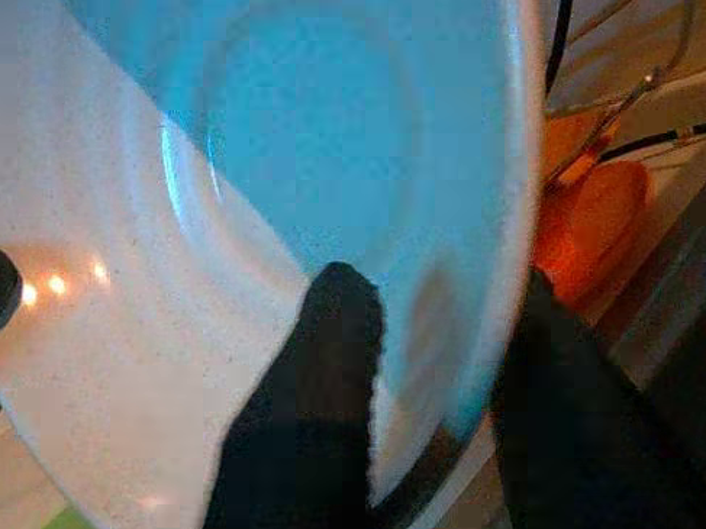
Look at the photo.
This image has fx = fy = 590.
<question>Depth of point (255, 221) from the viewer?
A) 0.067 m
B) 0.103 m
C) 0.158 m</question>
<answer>C) 0.158 m</answer>
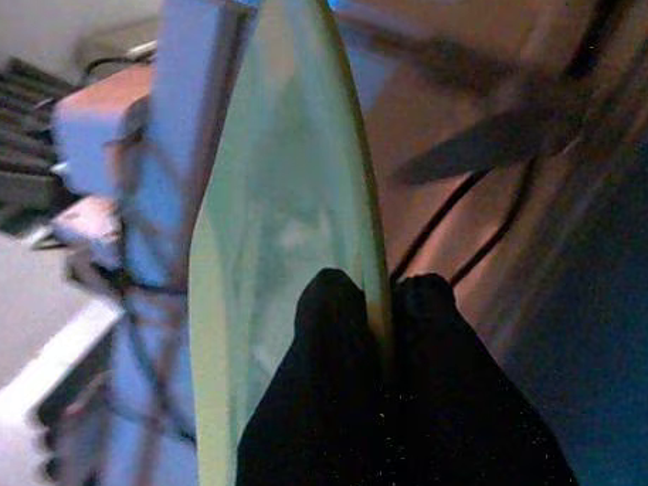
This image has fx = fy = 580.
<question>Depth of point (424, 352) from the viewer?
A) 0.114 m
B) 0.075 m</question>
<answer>B) 0.075 m</answer>
